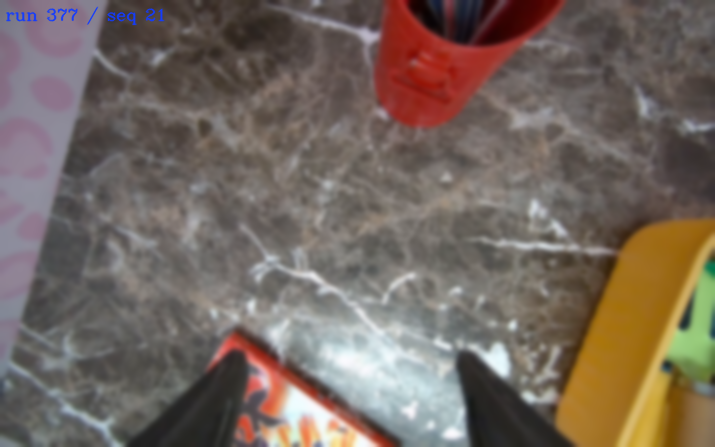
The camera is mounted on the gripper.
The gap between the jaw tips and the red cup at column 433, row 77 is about 14 centimeters.
